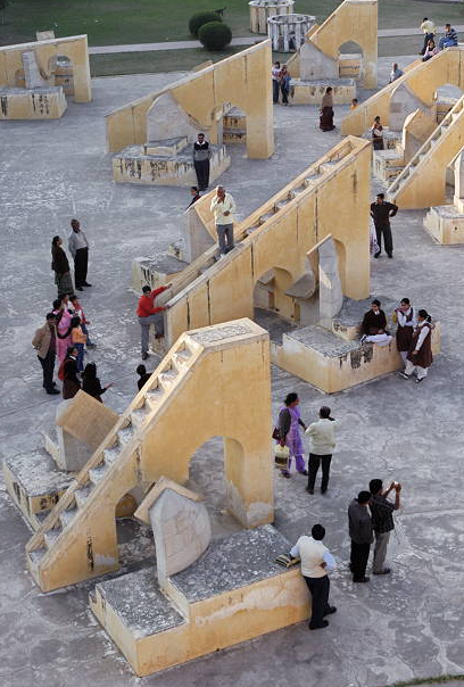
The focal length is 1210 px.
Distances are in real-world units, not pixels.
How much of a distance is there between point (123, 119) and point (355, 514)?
59.0 ft

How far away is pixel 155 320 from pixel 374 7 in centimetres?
1870

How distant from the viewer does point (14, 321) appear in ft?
66.6

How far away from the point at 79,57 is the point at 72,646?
2432 cm

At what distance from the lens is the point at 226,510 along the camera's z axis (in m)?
14.7

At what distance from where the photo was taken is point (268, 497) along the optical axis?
14308 millimetres

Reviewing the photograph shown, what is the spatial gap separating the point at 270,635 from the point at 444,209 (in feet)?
41.8

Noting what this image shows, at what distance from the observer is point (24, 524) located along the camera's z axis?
1460 cm

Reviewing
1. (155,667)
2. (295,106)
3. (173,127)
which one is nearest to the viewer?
(155,667)

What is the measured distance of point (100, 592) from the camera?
12694mm

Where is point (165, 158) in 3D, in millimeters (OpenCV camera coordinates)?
(-1491, -4141, 27088)

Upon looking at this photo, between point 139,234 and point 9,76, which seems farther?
point 9,76

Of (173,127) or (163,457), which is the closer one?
(163,457)

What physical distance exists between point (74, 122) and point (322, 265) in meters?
16.6

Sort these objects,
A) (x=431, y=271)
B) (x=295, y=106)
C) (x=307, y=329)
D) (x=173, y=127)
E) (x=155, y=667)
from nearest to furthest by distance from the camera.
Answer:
(x=155, y=667) → (x=307, y=329) → (x=431, y=271) → (x=173, y=127) → (x=295, y=106)

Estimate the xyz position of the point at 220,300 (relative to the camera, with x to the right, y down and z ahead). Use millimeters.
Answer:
(-184, -658, 18655)

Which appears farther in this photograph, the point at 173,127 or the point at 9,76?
the point at 9,76

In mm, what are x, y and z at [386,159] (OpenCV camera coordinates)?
(3383, -4032, 26535)

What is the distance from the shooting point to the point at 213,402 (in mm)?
13439

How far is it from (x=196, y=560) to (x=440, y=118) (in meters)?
18.7

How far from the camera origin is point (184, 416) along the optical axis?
13.4 metres

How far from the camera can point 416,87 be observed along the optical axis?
2931 centimetres

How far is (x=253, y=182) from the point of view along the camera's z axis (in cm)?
2726
